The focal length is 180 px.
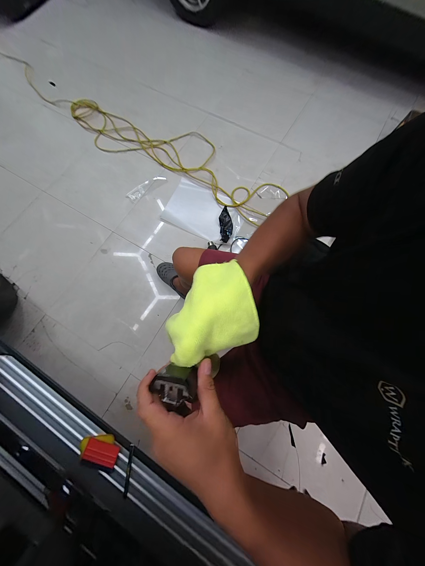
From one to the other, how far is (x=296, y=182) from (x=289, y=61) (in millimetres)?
989

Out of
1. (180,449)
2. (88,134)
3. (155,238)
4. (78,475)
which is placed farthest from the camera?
(88,134)

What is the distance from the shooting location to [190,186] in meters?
1.185

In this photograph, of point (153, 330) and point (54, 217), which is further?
point (54, 217)

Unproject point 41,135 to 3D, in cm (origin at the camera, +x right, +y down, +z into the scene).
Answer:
(-136.8, -117.7, 145.8)

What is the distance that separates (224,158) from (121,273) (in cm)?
115.1

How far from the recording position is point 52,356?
934 mm

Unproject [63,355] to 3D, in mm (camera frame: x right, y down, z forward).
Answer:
(-763, 371, 937)

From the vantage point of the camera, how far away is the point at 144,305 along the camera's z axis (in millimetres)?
1015

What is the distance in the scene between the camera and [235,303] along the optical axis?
0.780 feet

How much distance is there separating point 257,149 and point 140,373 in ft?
5.330

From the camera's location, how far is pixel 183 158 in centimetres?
146.3

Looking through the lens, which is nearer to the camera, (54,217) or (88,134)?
(54,217)

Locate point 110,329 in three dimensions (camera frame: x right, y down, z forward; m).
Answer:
(-0.547, 0.249, 0.977)

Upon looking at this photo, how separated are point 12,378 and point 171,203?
1.063m

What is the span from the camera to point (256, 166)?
1.440m

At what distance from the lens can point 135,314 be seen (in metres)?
0.999

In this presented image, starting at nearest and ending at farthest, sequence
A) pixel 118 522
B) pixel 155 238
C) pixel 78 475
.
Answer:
pixel 118 522
pixel 78 475
pixel 155 238

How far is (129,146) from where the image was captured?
4.303 ft

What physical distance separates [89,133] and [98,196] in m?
0.594

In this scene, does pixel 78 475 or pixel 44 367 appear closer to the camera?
pixel 78 475

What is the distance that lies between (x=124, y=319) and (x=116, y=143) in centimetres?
125.9

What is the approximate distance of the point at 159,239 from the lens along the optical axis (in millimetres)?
1097
